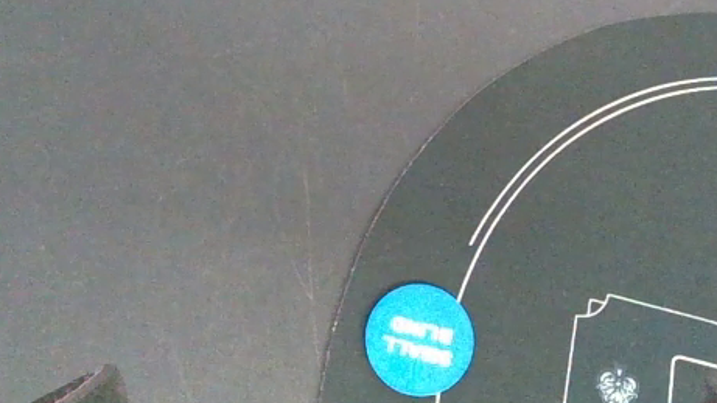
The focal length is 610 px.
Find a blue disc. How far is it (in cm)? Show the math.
Location: (417, 332)
Opposite edges: (419, 283), (419, 395)
Apparent size = 395 − 283 = 112 px
Real size ≈ 4.9 cm
Distance = focal length × real size / apparent size = 610 × 4.9 / 112 = 26.7 cm
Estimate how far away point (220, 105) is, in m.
0.300
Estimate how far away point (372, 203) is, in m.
0.293
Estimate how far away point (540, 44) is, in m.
0.337
